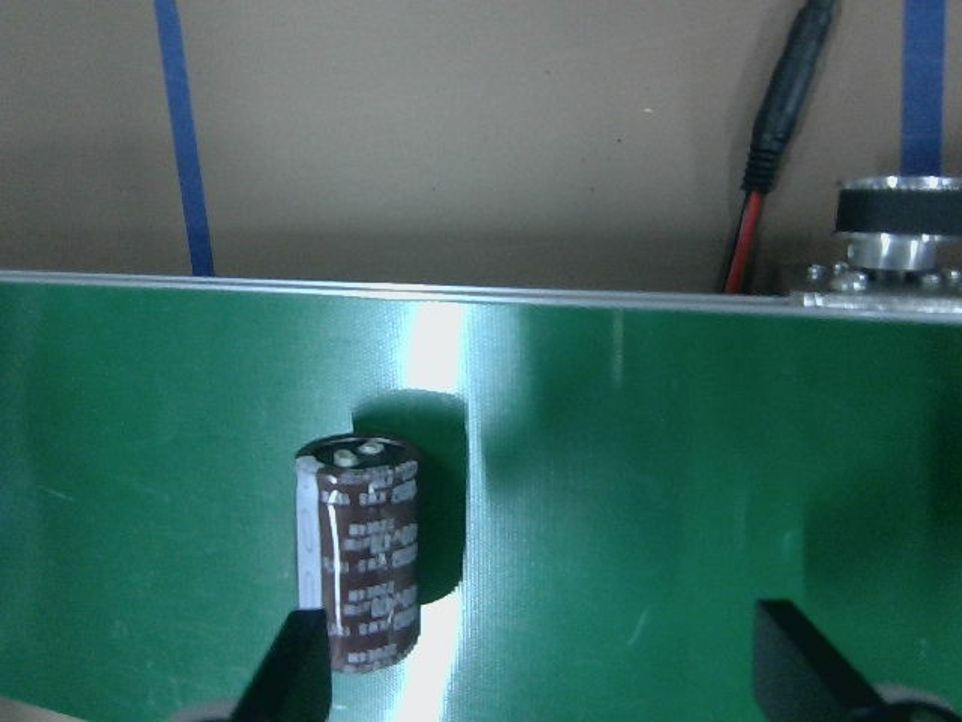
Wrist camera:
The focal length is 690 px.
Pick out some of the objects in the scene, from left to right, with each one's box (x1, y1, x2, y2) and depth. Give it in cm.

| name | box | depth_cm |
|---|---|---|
| brown cylindrical capacitor | [299, 435, 419, 672] | 16.1 |
| black cable connector | [743, 0, 836, 194] | 19.2 |
| silver metal cylinder | [836, 176, 962, 274] | 15.8 |

